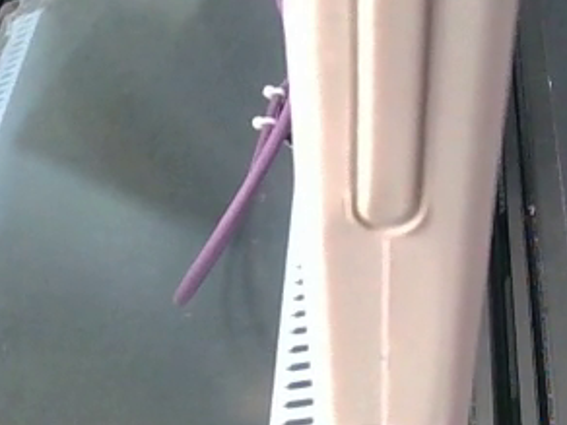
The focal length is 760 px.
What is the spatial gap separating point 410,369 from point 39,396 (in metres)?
0.51

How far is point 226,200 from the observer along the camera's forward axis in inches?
21.09

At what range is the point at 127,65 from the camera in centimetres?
70.0

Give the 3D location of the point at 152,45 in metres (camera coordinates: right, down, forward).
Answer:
(-0.112, -0.145, 0.695)

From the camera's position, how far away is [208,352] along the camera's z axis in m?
0.47

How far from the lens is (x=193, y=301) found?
1.637ft

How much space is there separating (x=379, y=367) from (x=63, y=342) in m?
0.51

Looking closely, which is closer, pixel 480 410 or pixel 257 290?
pixel 480 410

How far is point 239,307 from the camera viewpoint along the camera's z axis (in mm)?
476

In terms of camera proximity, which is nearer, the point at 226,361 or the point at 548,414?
the point at 548,414

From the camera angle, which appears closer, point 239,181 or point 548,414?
point 548,414

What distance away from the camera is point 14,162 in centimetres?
70.9

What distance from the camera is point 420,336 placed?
6.0 cm

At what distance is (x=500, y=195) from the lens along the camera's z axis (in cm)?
41.9

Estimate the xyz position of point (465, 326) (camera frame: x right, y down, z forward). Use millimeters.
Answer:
(15, 9, 60)

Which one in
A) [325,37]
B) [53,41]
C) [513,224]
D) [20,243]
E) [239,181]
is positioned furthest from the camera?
[53,41]

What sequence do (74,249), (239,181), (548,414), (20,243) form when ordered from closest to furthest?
(548,414) < (239,181) < (74,249) < (20,243)

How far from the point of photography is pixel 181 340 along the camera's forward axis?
1.593 feet

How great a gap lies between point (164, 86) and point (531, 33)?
1.011ft

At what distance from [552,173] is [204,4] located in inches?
15.08

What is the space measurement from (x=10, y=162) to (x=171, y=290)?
276mm

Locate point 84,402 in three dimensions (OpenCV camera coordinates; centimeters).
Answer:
(-12.7, 12.3, 50.1)

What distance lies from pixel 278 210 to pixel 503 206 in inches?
6.02
